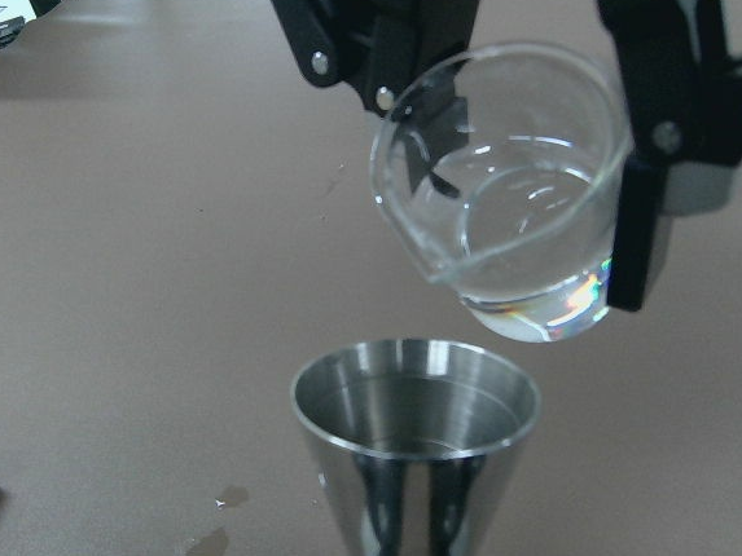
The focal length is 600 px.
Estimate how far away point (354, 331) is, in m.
0.354
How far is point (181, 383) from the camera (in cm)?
33.7
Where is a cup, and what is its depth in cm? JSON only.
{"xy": [499, 153], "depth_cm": 13.0}
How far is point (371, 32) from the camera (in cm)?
13.8
